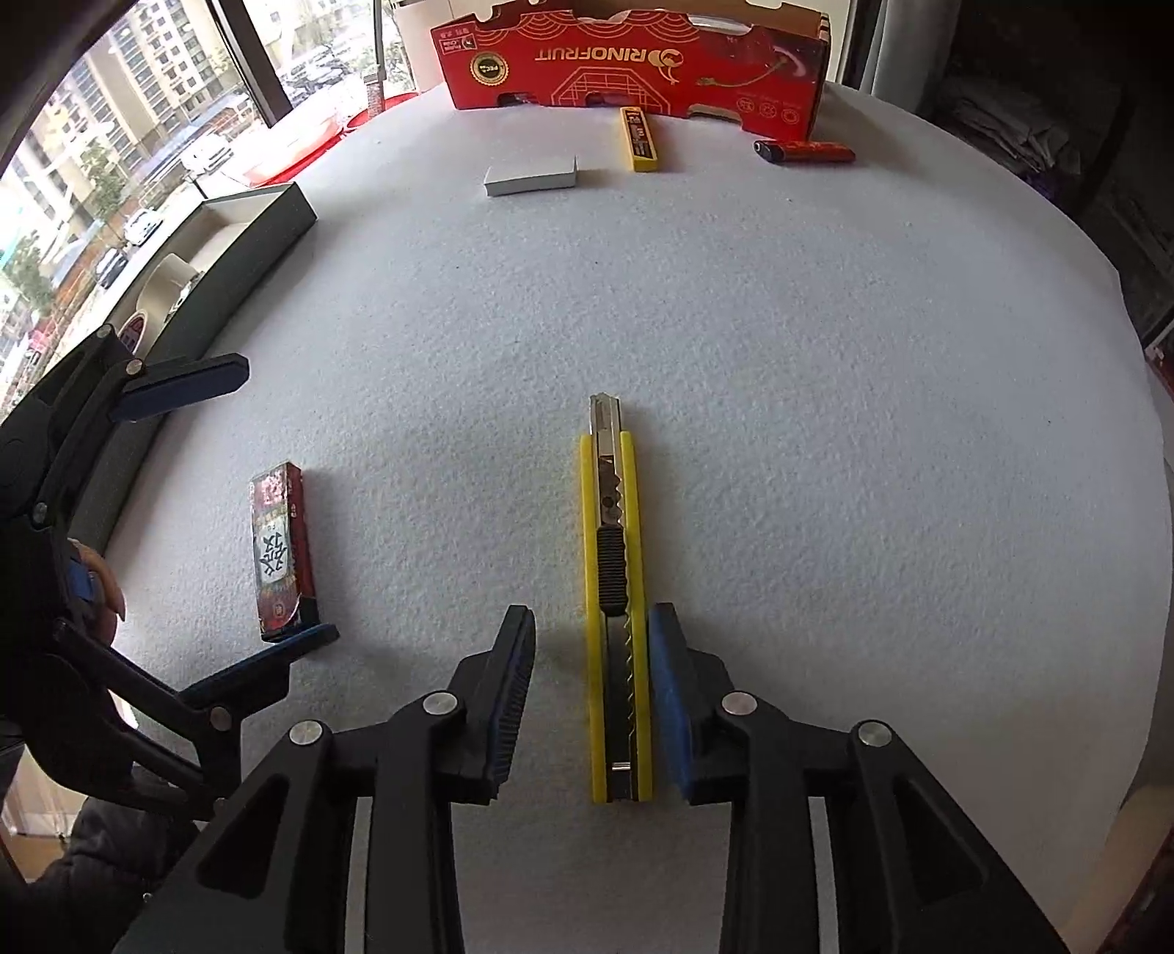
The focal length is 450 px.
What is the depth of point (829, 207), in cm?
18.5
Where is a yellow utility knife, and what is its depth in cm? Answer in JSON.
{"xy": [613, 561], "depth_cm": 12.7}
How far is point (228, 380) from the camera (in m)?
0.123
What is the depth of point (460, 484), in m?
0.146
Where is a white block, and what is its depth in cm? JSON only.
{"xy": [552, 170], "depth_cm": 19.3}
